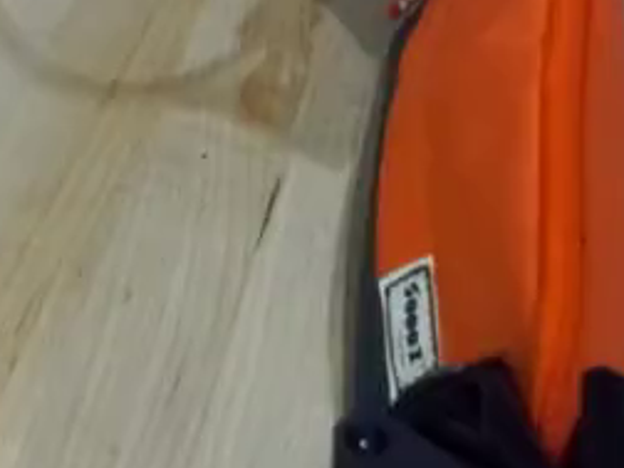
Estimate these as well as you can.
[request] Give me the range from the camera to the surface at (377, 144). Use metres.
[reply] Roughly 0.329 metres.
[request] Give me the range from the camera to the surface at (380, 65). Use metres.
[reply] Roughly 0.351 metres.
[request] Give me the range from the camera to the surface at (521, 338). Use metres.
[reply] Roughly 0.194 metres.
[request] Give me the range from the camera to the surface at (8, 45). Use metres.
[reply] Roughly 0.326 metres.
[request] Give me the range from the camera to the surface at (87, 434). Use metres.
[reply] Roughly 0.248 metres.
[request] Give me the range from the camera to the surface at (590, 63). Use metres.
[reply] Roughly 0.218 metres.
